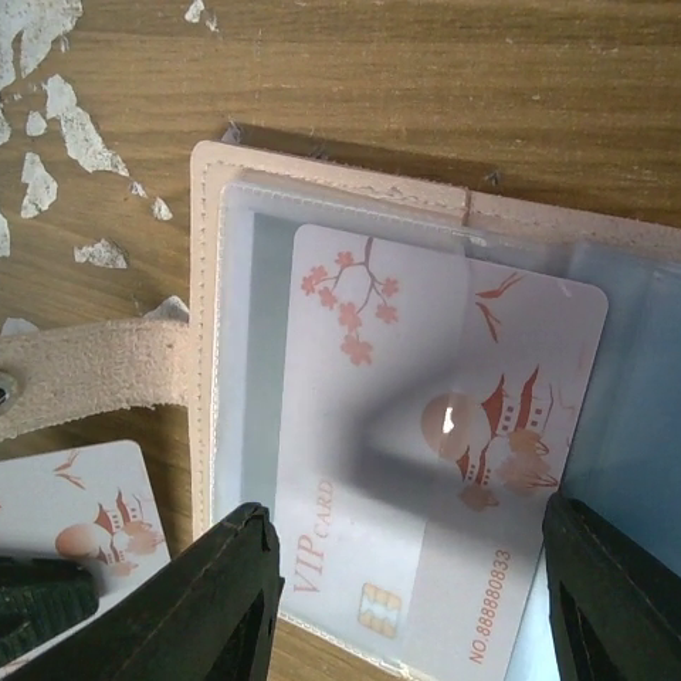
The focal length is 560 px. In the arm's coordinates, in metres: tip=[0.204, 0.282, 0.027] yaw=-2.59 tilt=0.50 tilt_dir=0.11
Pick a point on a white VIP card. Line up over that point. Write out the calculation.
White VIP card: at (437, 368)
Spot straight below the gripper: (431, 511)
Offset right in the image ≈ 0.001 m
Offset up in the image ≈ 0.028 m
Image right, in the arm's axes = (cos(yaw), sin(yaw)) = (cos(-2.59), sin(-2.59)) = (-0.852, -0.524)
Image up, in the arm's axes = (-sin(yaw), cos(yaw)) = (0.524, -0.852)
Move = offset right · image right + offset up · image up = 0.001 · (-0.852, -0.524) + 0.028 · (0.524, -0.852) = (0.014, -0.024) m
Goal = tip + move = (0.204, 0.282) + (0.014, -0.024) = (0.218, 0.258) m
Distance to move = √(0.014² + (-0.024)²) = 0.028 m
Lined up already (within 0.02 m)? 0.028 ≥ 0.02, so no
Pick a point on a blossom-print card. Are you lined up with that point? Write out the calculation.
Blossom-print card: at (77, 504)
Spot straight below the gripper: (431, 511)
Offset right in the image ≈ -0.086 m
Offset up in the image ≈ -0.014 m
Image right, in the arm's axes = (cos(yaw), sin(yaw)) = (cos(-2.59), sin(-2.59)) = (-0.852, -0.524)
Image up, in the arm's axes = (-sin(yaw), cos(yaw)) = (0.524, -0.852)
Move = offset right · image right + offset up · image up = -0.086 · (-0.852, -0.524) + (-0.014) · (0.524, -0.852) = (0.066, 0.057) m
Goal = tip + move = (0.204, 0.282) + (0.066, 0.057) = (0.270, 0.339) m
Distance to move = √(0.066² + 0.057²) = 0.087 m
Lined up (within 0.02 m)? 0.087 ≥ 0.02, so no
